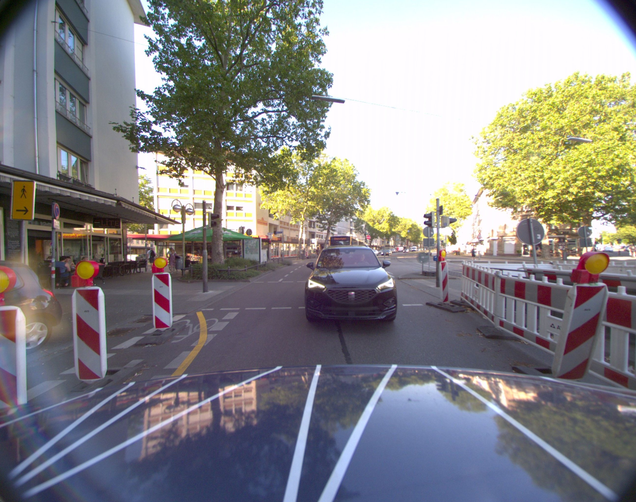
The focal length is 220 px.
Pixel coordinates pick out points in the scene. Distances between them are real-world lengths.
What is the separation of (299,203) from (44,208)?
29719mm

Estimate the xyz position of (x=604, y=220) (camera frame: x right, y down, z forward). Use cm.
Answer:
(3901, -452, 3049)

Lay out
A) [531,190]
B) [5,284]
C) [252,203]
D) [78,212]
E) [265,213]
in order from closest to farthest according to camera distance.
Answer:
[5,284]
[78,212]
[531,190]
[252,203]
[265,213]

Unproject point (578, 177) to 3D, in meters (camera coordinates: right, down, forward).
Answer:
(26.12, -7.67, 22.48)

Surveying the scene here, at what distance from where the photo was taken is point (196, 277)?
10.9 metres

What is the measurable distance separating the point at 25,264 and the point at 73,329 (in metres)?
10.7

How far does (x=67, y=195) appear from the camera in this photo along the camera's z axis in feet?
23.9

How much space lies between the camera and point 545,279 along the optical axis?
563 cm

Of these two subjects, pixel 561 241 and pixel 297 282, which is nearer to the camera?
pixel 297 282

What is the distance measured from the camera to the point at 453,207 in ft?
175

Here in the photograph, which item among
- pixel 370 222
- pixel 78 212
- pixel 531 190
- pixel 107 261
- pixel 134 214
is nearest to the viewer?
pixel 78 212

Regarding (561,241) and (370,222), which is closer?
(561,241)

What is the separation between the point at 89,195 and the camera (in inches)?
310

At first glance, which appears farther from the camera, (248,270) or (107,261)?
(107,261)

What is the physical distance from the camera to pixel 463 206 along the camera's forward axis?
165 ft

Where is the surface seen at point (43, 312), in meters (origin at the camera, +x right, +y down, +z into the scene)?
(-4.44, 0.95, 3.60)

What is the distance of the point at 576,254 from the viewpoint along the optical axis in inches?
1475

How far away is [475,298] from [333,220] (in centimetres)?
4208

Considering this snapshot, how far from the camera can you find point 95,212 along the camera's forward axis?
36.8ft

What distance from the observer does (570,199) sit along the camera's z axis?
26.1 m

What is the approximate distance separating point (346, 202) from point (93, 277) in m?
35.2

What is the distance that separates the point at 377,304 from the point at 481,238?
31608 millimetres

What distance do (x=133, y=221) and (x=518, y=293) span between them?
19.6 meters
